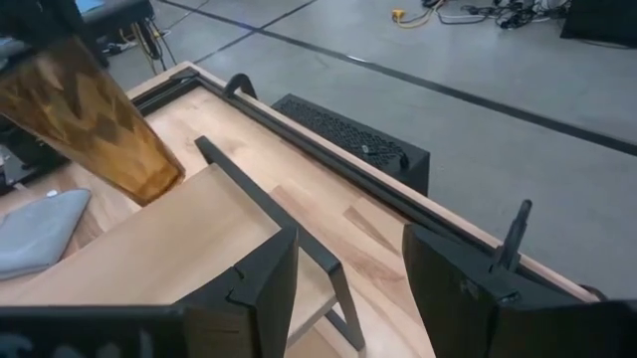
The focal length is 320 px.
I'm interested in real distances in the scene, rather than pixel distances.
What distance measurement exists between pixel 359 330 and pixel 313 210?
20.0 centimetres

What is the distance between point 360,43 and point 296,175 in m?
2.455

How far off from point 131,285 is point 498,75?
7.551 feet

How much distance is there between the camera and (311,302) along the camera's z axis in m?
0.218

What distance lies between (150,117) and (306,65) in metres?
2.035

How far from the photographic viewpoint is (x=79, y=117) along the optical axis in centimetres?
29.0

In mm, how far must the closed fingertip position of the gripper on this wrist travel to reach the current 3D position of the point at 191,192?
245

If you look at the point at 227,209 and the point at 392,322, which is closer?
the point at 227,209

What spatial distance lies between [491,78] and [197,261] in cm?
223.2

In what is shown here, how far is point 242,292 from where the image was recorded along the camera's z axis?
63 mm

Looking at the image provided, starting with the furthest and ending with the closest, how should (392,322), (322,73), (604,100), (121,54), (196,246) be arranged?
(121,54)
(322,73)
(604,100)
(392,322)
(196,246)

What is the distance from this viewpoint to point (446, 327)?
7.8 centimetres

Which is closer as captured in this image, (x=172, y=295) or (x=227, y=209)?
(x=172, y=295)

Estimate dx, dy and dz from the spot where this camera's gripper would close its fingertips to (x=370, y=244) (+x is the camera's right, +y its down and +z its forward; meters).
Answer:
(0.053, 0.060, 0.299)

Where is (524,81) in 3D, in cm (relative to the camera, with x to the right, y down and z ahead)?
(122.8, -60.5, 193.5)

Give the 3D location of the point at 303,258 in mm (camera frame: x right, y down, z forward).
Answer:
(-13, 57, 240)

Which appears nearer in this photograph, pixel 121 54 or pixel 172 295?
pixel 172 295

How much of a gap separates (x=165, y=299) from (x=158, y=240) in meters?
0.060

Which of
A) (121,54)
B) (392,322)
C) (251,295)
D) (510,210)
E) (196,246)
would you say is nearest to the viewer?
(251,295)

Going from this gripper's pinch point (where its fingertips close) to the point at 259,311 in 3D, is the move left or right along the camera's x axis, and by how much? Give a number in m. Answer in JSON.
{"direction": "left", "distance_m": 0.022}

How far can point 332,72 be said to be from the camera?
95.52 inches

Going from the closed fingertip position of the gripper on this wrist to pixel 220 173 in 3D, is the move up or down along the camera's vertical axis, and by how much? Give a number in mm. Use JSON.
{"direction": "up", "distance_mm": 26}

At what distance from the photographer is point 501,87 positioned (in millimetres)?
1939

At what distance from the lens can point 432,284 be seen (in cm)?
8.4

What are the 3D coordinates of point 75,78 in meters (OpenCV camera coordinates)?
(-0.215, -0.091, 0.281)

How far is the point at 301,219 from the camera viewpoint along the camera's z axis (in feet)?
1.495

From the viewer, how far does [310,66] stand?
256.5cm
